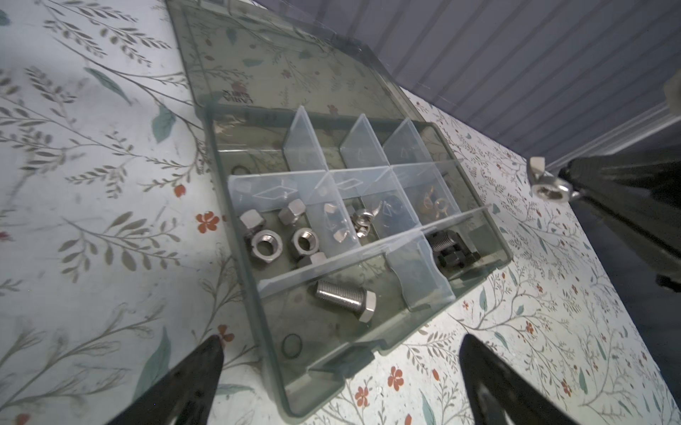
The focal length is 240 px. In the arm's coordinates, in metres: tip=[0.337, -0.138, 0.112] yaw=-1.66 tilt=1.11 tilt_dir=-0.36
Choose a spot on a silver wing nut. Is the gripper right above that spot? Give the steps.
Silver wing nut: pixel (548, 183)
Where the gripper would land: (276, 359)
Offset right in the image ≈ 0.120 m
Offset up in the image ≈ 0.085 m
Image right, in the arm's axes = (cos(yaw), sin(yaw)) = (cos(-1.66), sin(-1.66)) = (-0.089, -0.996)
Image up, in the arm's axes = (-sin(yaw), cos(yaw)) = (0.996, -0.089)
Move = offset right · image right + offset up · image up = 0.120 · (-0.089, -0.996) + 0.085 · (0.996, -0.089) = (0.074, -0.127) m
New position = tip + move = (0.337, -0.138) + (0.074, -0.127) = (0.411, -0.265) m
Length of the move = √(0.074² + (-0.127)²) = 0.147 m
Lined up (within 0.02 m)? 0.147 ≥ 0.02, so no
